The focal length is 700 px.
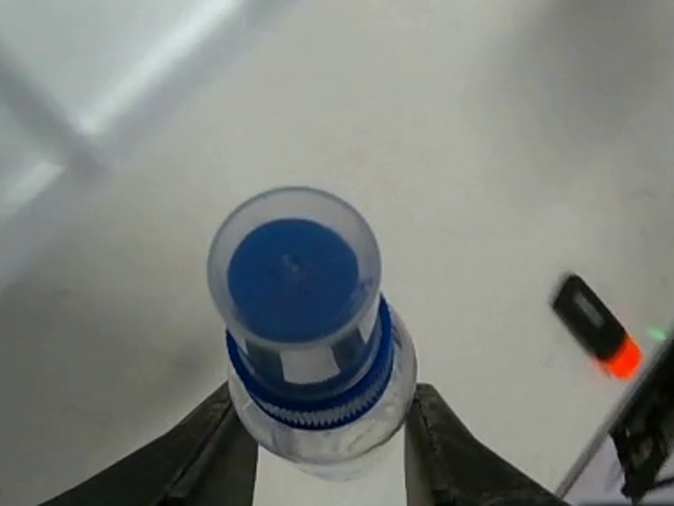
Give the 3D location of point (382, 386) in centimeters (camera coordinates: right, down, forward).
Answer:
(0.7, 2.1, 11.0)

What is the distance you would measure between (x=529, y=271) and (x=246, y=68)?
0.21 m

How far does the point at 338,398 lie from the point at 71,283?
0.507 feet

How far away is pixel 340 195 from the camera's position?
0.29 m

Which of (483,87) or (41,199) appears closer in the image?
(41,199)

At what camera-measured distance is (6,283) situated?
0.22 meters

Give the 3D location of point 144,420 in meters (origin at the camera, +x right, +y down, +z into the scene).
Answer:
(-0.072, 0.062, 0.256)

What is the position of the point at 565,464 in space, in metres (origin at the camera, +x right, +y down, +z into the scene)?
(0.159, 0.147, 0.466)

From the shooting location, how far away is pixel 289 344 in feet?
0.28

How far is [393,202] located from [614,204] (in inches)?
7.32

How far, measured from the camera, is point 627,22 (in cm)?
39.2

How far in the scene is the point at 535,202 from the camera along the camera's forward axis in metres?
0.38

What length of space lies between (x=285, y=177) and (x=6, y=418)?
13.1cm

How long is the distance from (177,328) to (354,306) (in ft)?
0.60

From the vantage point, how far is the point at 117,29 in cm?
22.0

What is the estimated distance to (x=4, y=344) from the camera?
0.721ft

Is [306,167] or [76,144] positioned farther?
[306,167]

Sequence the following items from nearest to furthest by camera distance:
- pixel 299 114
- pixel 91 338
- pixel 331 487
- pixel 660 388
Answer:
pixel 91 338 < pixel 299 114 < pixel 331 487 < pixel 660 388

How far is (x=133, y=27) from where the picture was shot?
0.732ft

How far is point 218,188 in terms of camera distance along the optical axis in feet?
0.84

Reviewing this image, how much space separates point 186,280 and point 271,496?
0.370 feet

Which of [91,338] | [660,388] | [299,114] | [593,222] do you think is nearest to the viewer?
[91,338]

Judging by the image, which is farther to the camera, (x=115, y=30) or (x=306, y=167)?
(x=306, y=167)
